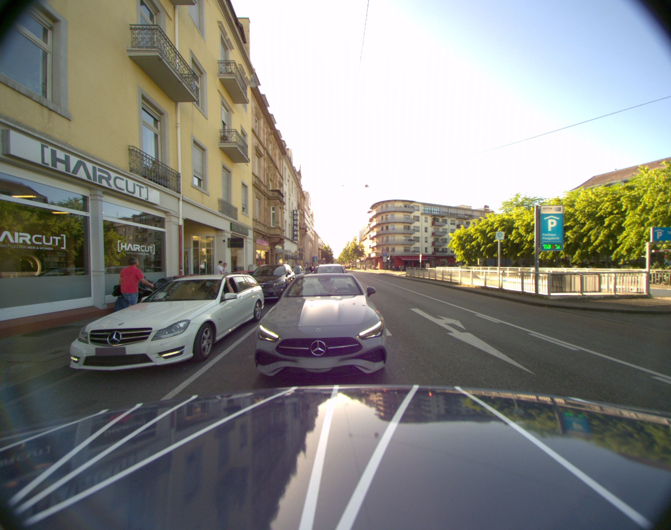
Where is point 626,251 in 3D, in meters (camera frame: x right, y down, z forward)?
(19.79, -1.09, 16.11)

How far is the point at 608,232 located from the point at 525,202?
3020 centimetres

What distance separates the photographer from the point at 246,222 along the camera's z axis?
17.7 meters

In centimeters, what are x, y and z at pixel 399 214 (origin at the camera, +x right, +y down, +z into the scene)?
(1634, -1364, 6103)

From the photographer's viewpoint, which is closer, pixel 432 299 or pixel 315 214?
pixel 432 299

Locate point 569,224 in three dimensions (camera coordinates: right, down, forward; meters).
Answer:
(18.85, -3.48, 19.08)

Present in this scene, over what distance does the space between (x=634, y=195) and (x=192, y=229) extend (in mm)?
27887

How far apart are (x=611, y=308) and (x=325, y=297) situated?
10295 mm

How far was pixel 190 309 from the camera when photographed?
4420mm

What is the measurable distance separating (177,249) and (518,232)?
99.4 feet

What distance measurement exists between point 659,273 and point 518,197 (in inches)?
1277

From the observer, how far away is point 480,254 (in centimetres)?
2983

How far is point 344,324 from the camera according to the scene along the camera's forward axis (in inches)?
129

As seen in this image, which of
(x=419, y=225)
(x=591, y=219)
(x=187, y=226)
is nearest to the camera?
(x=187, y=226)

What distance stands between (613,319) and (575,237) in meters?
16.8

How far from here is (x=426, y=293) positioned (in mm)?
13332

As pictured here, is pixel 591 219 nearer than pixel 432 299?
No

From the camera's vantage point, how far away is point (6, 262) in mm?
8520

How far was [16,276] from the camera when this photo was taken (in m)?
8.80

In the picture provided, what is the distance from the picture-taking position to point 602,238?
16.9 metres

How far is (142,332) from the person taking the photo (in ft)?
11.3

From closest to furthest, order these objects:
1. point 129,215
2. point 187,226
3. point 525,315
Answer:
point 525,315
point 129,215
point 187,226

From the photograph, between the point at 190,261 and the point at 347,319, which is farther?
the point at 190,261
